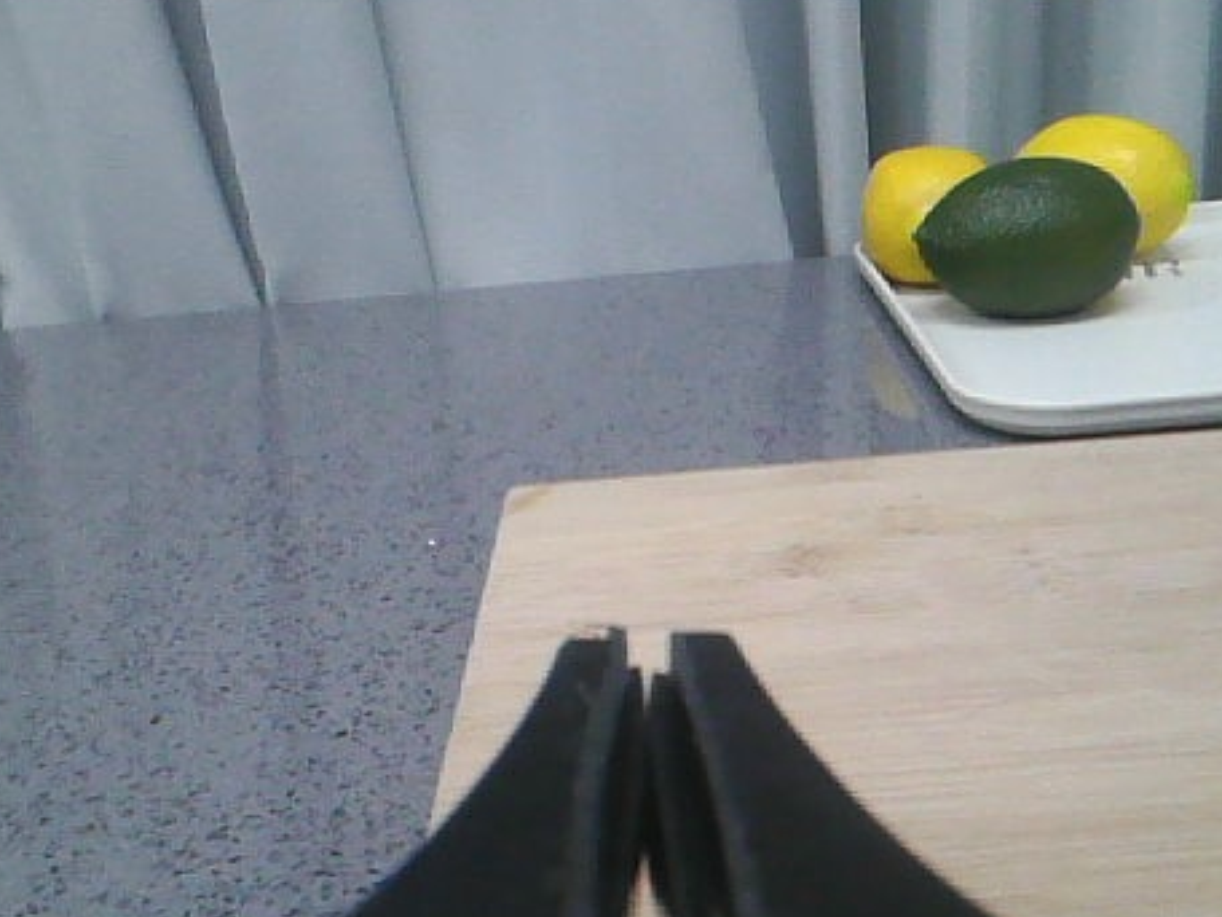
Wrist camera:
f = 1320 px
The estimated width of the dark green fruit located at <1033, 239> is 7.8 cm.
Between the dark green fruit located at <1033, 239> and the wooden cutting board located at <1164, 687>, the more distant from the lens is the dark green fruit.
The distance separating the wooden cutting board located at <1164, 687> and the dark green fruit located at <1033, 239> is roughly 28.7 cm.
